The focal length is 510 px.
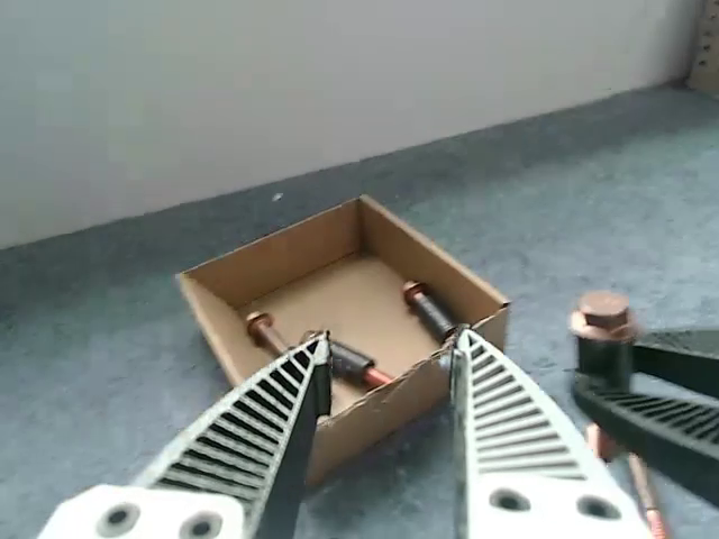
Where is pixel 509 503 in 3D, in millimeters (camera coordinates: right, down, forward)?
(23, 36, 79)

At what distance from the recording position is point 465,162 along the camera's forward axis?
0.499m

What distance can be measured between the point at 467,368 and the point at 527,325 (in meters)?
0.238

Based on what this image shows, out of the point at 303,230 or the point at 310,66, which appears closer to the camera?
the point at 303,230

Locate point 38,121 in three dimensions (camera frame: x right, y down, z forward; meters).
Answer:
(-0.262, -0.121, 0.415)

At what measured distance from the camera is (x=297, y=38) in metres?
0.435

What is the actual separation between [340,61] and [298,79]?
4.2 cm

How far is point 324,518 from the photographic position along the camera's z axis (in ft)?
0.843

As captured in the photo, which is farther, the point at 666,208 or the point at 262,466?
the point at 666,208

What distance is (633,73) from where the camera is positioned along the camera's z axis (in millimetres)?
564

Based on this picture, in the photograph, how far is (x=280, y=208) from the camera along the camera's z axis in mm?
471

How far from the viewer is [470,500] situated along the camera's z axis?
0.252 ft

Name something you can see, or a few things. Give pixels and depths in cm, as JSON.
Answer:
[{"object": "box", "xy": [282, 253], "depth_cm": 36.9}]

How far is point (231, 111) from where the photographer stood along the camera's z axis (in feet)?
1.498

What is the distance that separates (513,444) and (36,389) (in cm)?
35.3

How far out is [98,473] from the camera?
11.42 inches

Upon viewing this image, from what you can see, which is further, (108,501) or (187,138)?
(187,138)

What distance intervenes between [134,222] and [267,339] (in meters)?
0.228
